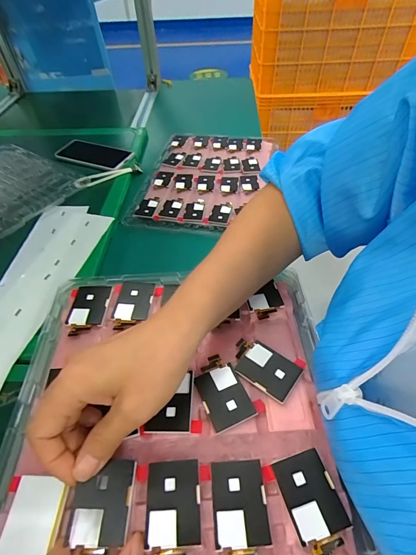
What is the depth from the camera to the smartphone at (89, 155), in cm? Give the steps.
Edge pixels: (54, 155), (133, 154)
Actual size across the line of sight ≈ 17.0 cm
Apparent size = √((133 − 54)² + (155 − 154)²) = 79 px
Focal length ≈ 320 px
Depth = focal length × actual size ÷ apparent size = 320 × 17.0 ÷ 79 = 68.9 cm
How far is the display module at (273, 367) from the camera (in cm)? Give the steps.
Edge pixels: (236, 345), (296, 383)
Actual size across the line of sight ≈ 6.0 cm
Apparent size = √((296 − 236)² + (383 − 345)²) = 71 px
Depth = focal length × actual size ÷ apparent size = 320 × 6.0 ÷ 71 = 27.0 cm
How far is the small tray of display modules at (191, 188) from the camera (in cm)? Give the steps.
Edge pixels: (127, 218), (274, 146)
Actual size across the line of sight ≈ 32.8 cm
Apparent size = √((274 − 127)² + (218 − 146)²) = 164 px
Depth = focal length × actual size ÷ apparent size = 320 × 32.8 ÷ 164 = 64.0 cm
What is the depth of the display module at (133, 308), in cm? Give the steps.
Edge pixels: (126, 281), (126, 328)
Actual size across the line of sight ≈ 4.6 cm
Apparent size = 328 − 281 = 47 px
Depth = focal length × actual size ÷ apparent size = 320 × 4.6 ÷ 47 = 31.3 cm
